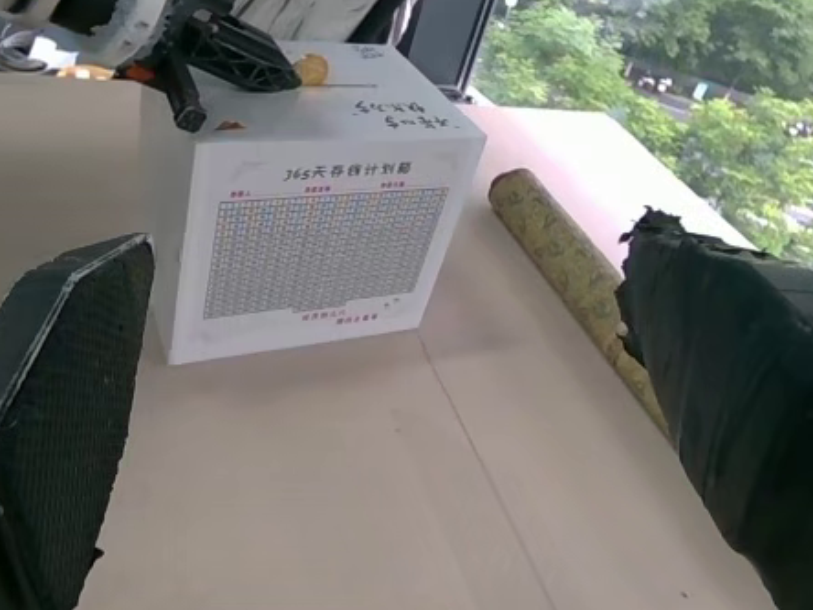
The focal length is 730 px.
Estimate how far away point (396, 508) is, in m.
0.355
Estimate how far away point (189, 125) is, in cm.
32.0
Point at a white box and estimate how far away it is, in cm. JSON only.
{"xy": [301, 226], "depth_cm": 36.5}
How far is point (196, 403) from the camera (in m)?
0.384
